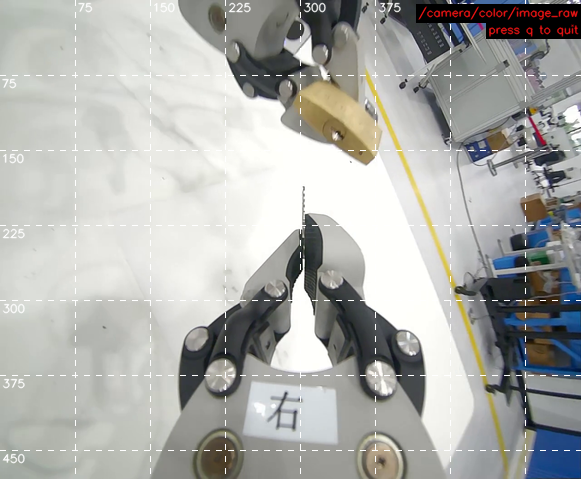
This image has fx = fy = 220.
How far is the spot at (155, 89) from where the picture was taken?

24 cm

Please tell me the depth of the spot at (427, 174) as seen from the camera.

209 cm

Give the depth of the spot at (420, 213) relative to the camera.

184 cm

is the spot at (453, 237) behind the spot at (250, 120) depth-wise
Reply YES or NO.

YES

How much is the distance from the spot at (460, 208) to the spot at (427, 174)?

61 cm

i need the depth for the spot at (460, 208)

229 cm

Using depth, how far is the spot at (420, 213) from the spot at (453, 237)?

54 cm

